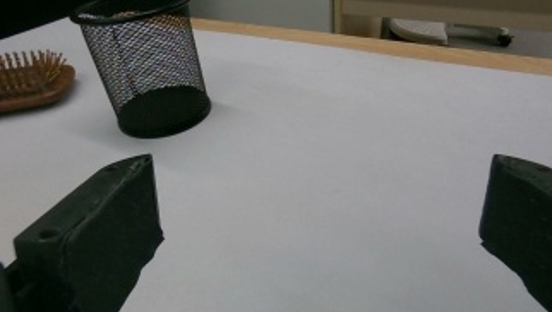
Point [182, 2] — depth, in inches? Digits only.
10.8
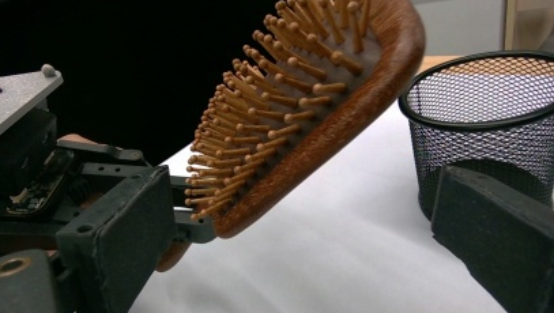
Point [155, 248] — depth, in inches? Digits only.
3.3
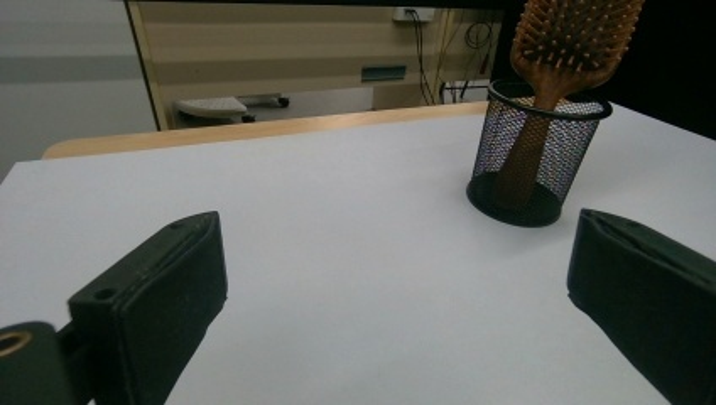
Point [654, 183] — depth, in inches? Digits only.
14.9
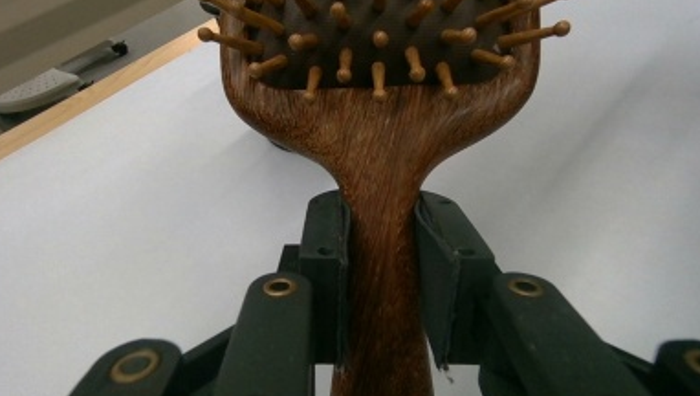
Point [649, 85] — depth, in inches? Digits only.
9.7
